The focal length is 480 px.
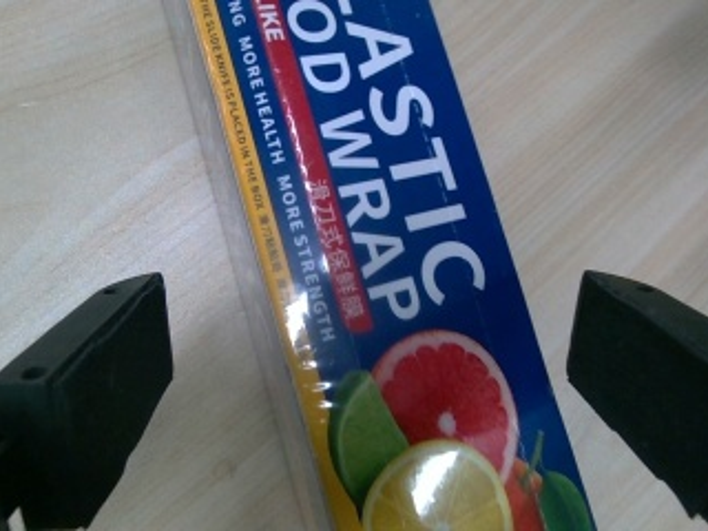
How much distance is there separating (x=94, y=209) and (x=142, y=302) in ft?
0.206

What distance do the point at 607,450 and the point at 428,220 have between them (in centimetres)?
11.8

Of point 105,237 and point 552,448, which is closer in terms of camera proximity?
point 552,448

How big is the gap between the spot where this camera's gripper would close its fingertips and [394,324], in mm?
24

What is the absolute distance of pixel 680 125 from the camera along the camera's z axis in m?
0.191

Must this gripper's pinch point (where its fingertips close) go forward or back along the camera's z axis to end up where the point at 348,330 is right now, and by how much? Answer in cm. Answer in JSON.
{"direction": "back", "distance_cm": 2.6}

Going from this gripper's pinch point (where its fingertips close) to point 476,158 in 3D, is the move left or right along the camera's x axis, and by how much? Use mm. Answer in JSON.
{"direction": "right", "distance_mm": 23}

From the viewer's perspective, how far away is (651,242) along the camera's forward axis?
0.591ft

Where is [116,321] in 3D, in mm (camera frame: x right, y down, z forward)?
(-38, 9, 73)

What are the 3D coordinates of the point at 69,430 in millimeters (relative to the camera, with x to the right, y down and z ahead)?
(-37, 22, 61)

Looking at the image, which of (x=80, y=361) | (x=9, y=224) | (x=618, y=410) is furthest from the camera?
(x=9, y=224)

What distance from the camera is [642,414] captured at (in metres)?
0.079

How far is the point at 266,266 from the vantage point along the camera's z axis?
0.088m

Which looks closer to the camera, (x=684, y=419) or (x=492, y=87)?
(x=684, y=419)

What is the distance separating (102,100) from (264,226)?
0.265 ft

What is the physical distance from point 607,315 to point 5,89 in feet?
0.512

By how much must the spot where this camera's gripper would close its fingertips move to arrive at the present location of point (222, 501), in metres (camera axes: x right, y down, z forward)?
(-0.038, 0.056, 0.013)

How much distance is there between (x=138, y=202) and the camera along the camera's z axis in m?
0.131

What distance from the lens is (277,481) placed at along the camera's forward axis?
13.2cm

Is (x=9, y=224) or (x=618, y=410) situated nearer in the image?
(x=618, y=410)

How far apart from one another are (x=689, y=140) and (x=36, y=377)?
8.82 inches

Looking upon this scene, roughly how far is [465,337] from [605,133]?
127 mm

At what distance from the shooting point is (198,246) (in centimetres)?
13.4

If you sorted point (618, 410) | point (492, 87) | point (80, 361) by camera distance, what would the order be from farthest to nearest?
point (492, 87), point (618, 410), point (80, 361)

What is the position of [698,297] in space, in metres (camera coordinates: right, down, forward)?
(0.125, 0.012, 0.183)

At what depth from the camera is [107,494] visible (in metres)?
0.070

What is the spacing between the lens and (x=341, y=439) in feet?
0.283
